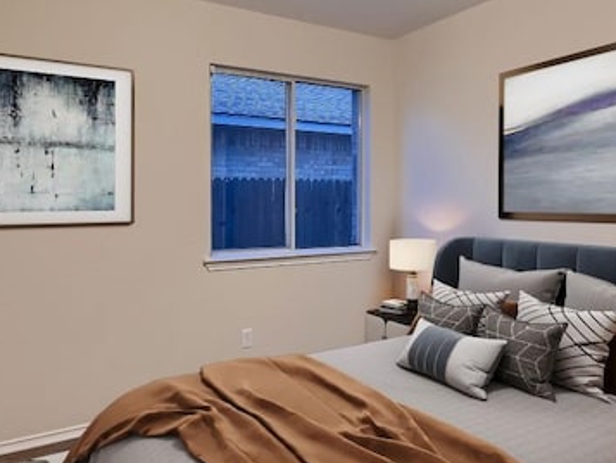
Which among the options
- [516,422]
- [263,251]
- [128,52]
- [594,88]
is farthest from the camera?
[263,251]

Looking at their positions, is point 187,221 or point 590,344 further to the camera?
point 187,221

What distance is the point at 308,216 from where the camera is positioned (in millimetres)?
4179

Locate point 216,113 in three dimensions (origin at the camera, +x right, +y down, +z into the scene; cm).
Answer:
(-61, -81, 375)

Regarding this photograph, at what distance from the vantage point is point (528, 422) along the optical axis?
1890 millimetres

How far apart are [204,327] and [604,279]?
236 centimetres

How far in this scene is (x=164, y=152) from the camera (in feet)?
11.3

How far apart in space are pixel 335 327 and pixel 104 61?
2.34 meters

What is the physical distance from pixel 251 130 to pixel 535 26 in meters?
1.98

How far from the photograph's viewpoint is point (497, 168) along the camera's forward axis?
11.1 ft

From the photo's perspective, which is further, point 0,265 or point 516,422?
point 0,265

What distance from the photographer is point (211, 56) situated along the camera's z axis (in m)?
3.56

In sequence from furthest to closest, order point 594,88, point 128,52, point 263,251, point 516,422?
point 263,251
point 128,52
point 594,88
point 516,422

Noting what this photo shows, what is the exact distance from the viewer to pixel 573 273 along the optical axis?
8.73 feet

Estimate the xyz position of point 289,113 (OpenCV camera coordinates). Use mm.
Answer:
(-131, -874, 4022)

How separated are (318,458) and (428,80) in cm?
300

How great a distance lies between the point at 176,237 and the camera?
11.5 feet

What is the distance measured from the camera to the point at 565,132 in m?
2.95

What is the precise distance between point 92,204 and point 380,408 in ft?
6.96

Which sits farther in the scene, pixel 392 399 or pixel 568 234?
pixel 568 234

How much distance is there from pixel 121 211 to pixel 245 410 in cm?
178

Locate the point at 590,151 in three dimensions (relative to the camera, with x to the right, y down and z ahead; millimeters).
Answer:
(1516, -431, 2821)

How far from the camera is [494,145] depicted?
3.39 m
